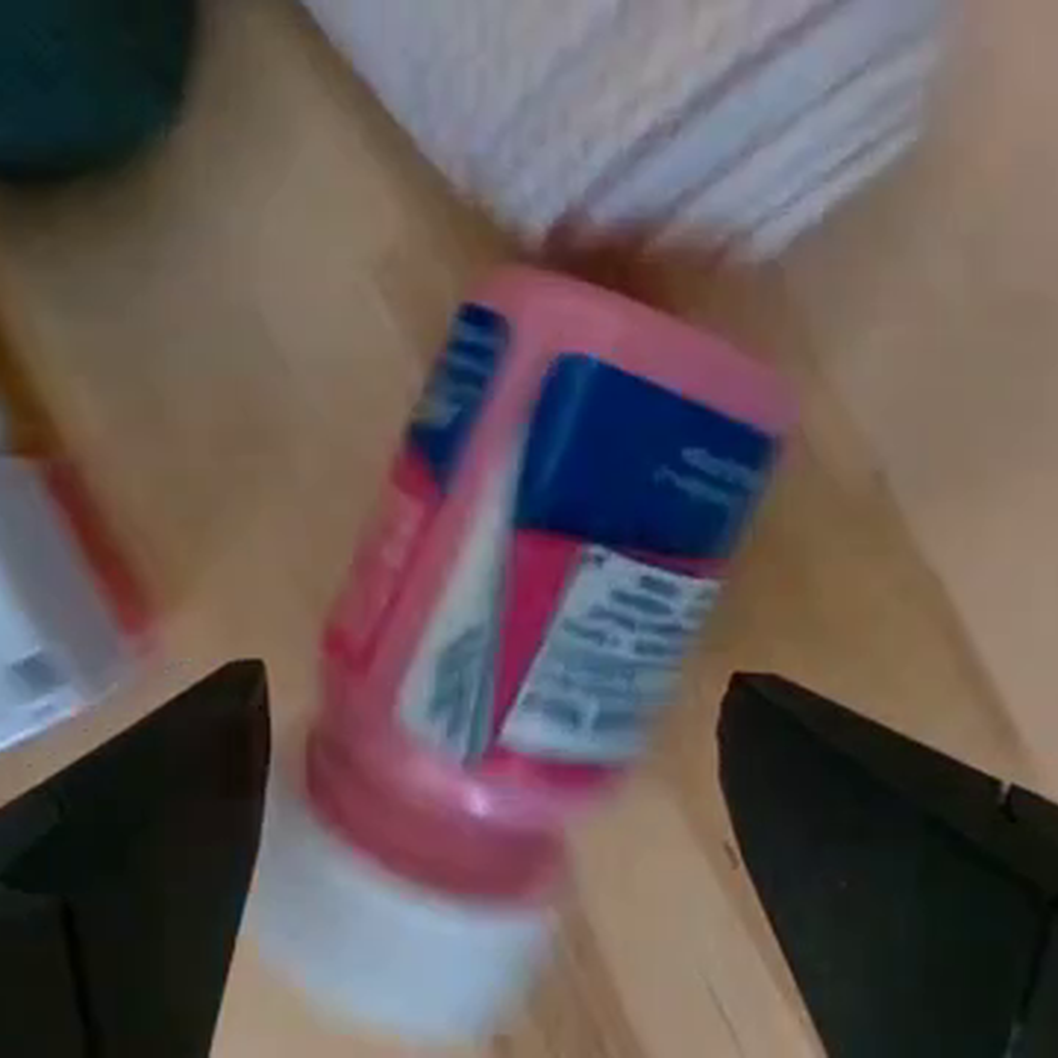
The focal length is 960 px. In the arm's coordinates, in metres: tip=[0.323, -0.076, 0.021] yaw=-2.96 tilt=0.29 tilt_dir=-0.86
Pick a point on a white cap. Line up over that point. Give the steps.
White cap: pixel (401, 936)
Going straight down, the gripper lands at: (496, 704)
Gap right in the picture ≈ -0.010 m
Gap up in the picture ≈ -0.023 m
Picture right, in the arm's axes = (cos(yaw), sin(yaw)) = (cos(-2.96), sin(-2.96)) = (-0.984, -0.181)
Picture up, in the arm's axes = (-sin(yaw), cos(yaw)) = (0.181, -0.984)
Move = gap right * picture right + gap up * picture up = -0.010 * (-0.984, -0.181) + (-0.023) * (0.181, -0.984) = (0.006, 0.024) m
Goal = tip + move = (0.323, -0.076) + (0.006, 0.024) = (0.329, -0.052) m
Distance to move = sqrt(0.006^2 + 0.024^2) = 0.025 m
Already lined up (within 0.02 m)? 0.025 >= 0.02, so no
